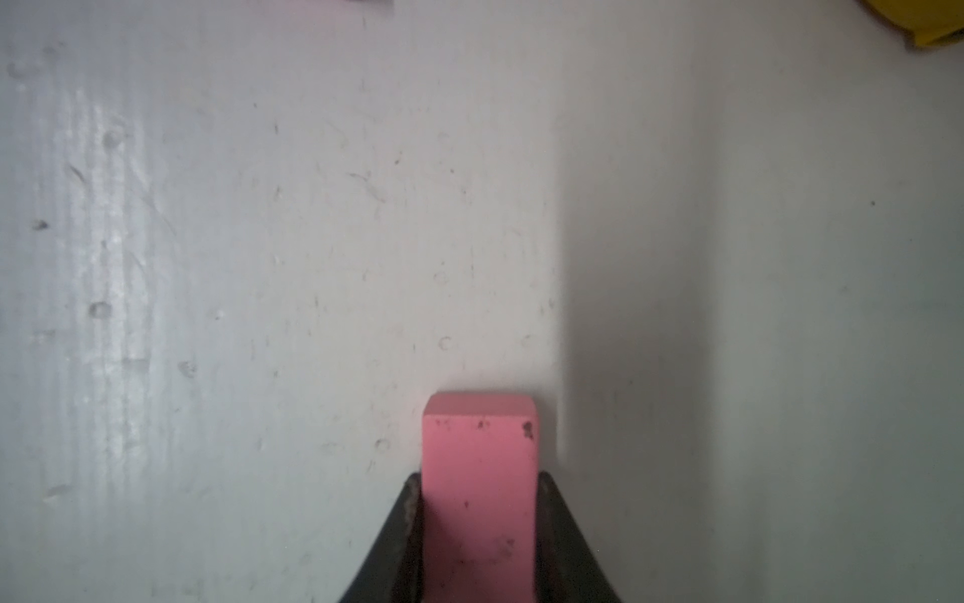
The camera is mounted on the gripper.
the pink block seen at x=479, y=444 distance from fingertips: 2.2 cm
